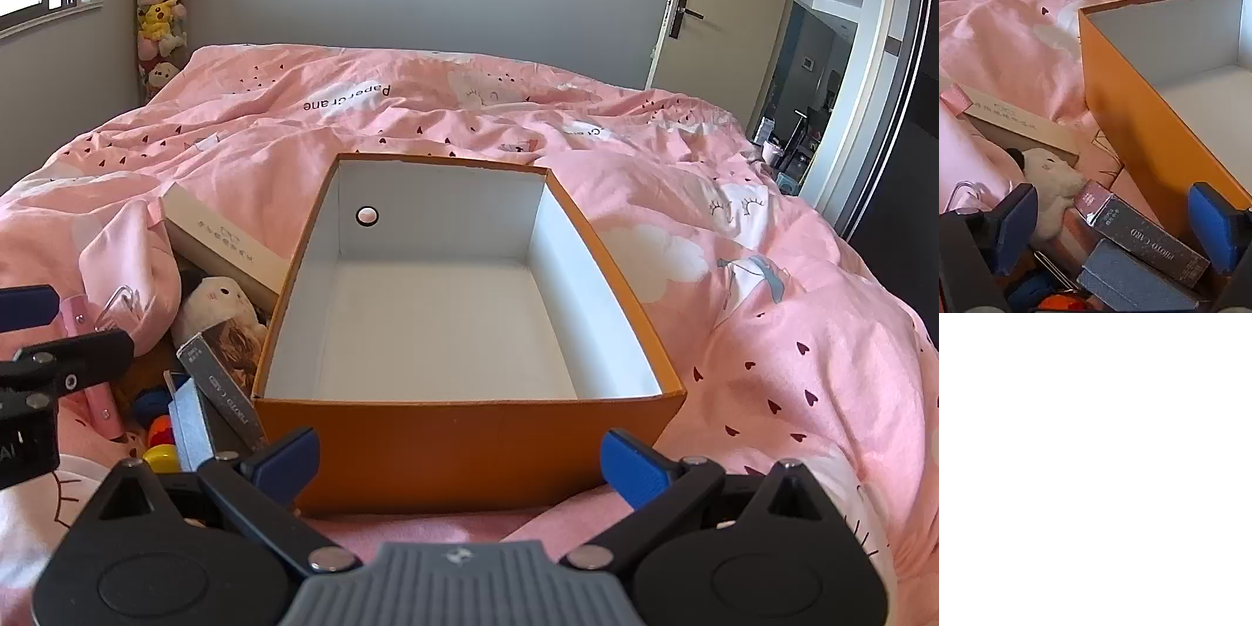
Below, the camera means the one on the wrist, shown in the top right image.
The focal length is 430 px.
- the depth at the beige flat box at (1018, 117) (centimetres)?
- 39.3 cm, roughly.
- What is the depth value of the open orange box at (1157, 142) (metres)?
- That's 0.308 m.
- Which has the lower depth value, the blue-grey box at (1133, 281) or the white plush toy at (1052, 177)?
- That would be the blue-grey box.
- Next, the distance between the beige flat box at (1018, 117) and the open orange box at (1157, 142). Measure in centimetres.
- It comes to 14.6 cm.
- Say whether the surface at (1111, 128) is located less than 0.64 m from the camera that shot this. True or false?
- true
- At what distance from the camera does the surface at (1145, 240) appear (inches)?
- Close to 10.3 in.
